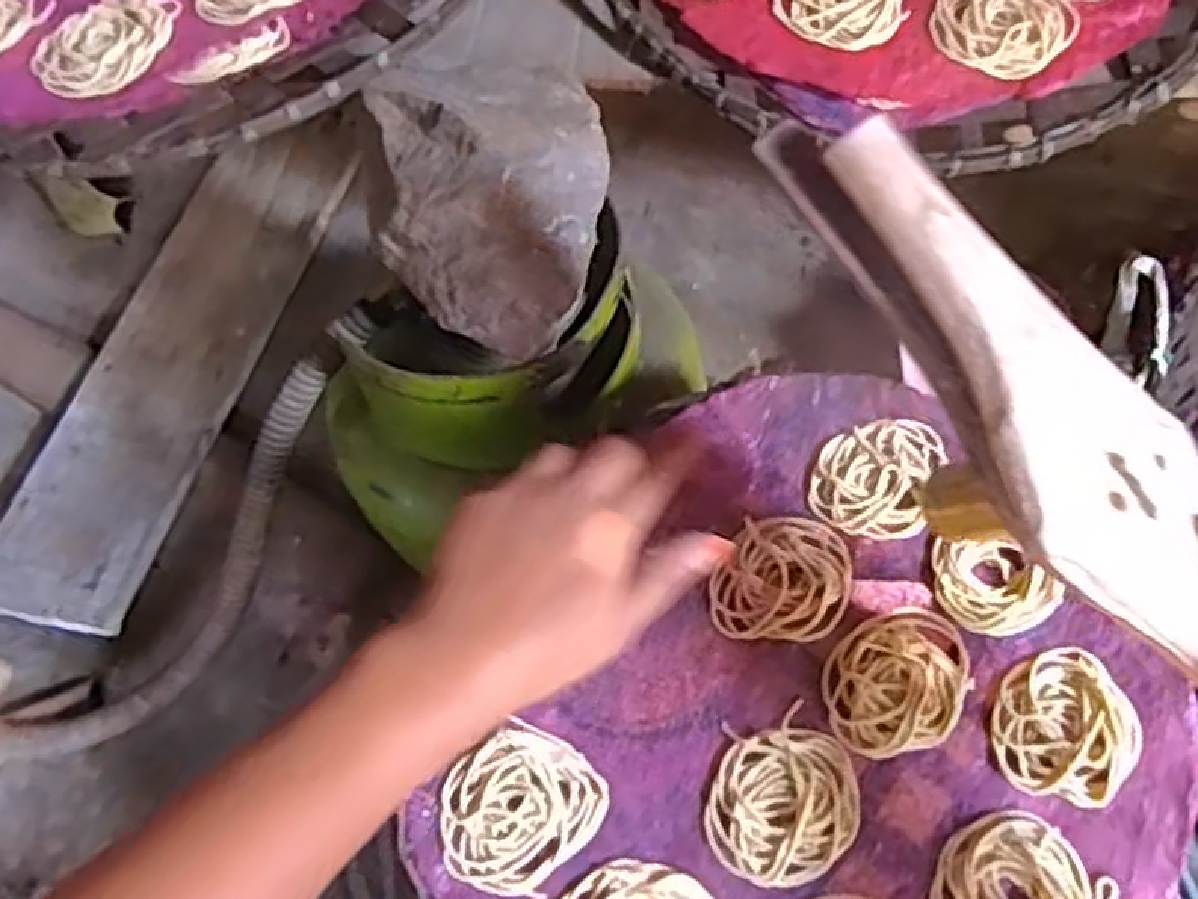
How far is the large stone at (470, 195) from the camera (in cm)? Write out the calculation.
Edges: (503, 64), (505, 361)
Physical size ~ 15.1 cm
Size in pixels = sqrt((505 - 503)**2 + (361 - 64)**2) = 297 px
Focal length ~ 1060 px
Distance from the camera = focal length * physical size / size in pixels = 1060 * 15.1 / 297 = 53.9 cm
